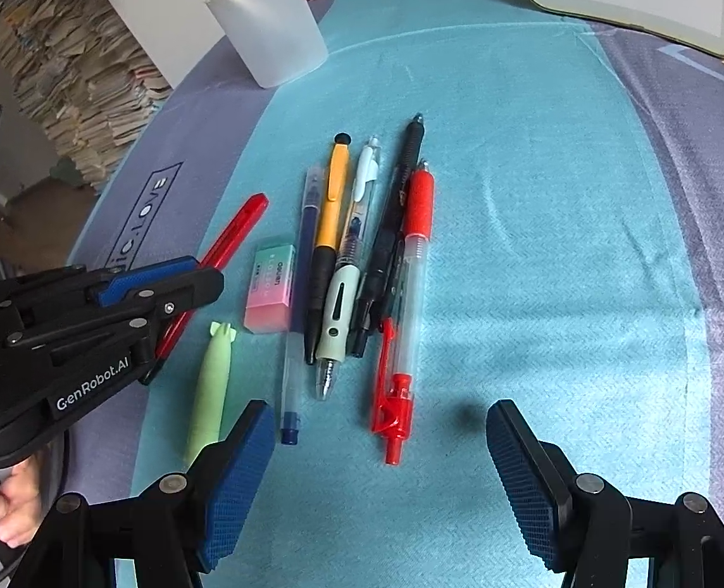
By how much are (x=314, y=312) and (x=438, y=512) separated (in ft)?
0.297

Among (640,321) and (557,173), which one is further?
(557,173)

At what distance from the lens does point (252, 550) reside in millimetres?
126

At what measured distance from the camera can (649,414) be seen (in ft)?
0.340

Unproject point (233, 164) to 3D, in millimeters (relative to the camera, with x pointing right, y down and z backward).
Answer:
(-88, -88, -244)

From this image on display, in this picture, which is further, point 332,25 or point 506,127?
point 332,25

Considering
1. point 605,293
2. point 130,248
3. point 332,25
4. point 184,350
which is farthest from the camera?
point 332,25

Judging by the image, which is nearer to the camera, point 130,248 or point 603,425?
point 603,425

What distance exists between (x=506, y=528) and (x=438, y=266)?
4.12 inches

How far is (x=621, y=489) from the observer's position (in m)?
0.096

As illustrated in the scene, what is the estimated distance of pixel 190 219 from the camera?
0.231 meters

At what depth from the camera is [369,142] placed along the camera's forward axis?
0.663 feet

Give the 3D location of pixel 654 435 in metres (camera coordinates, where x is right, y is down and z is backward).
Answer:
(0.100, 0.048, -0.100)

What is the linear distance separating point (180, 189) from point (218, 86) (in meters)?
0.148

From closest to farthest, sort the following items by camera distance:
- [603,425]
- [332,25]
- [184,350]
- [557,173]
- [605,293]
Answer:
[603,425]
[605,293]
[557,173]
[184,350]
[332,25]

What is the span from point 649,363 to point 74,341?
0.200 meters

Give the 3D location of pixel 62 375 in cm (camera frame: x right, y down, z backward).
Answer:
(-9.0, 2.3, -9.0)

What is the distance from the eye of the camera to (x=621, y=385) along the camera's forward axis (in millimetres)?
111

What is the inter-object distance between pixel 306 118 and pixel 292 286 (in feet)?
0.451

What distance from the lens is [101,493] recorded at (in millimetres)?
160

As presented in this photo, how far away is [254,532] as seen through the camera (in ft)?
0.424

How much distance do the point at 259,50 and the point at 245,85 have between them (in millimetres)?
54

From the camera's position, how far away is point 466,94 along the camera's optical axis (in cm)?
20.6
